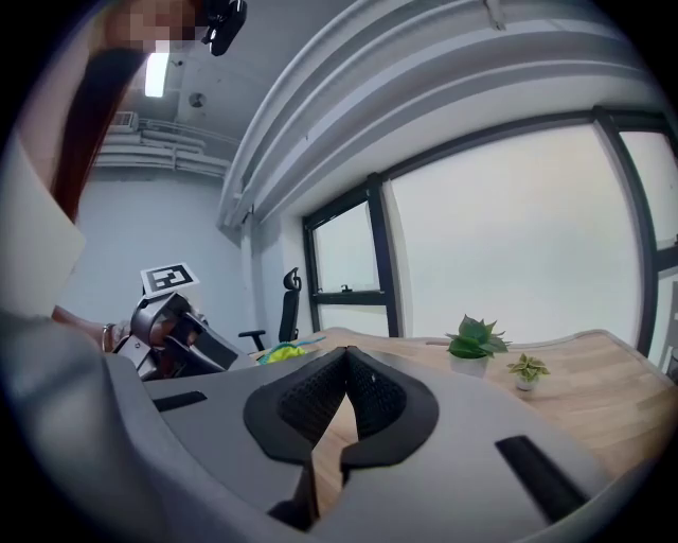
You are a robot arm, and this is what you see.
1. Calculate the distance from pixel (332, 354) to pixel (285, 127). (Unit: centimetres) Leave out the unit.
121.7
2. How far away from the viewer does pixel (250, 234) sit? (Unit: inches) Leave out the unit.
74.6
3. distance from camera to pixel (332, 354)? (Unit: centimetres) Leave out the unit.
9.4
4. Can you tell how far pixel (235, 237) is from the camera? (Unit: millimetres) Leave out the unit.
2060
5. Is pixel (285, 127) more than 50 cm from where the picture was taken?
yes
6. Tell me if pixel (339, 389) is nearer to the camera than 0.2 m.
yes
